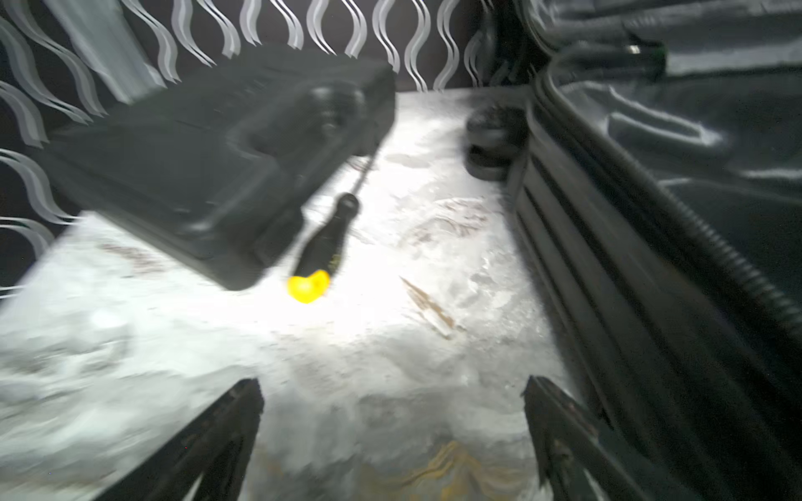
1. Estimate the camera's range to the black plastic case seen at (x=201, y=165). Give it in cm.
17.3
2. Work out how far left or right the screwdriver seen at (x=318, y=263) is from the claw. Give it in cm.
left: 5.0
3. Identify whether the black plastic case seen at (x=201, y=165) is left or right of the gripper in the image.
left
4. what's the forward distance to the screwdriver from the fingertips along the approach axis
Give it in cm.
9.2
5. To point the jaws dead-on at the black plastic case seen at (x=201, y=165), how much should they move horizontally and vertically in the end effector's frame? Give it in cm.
left: 12.0 and up: 4.9
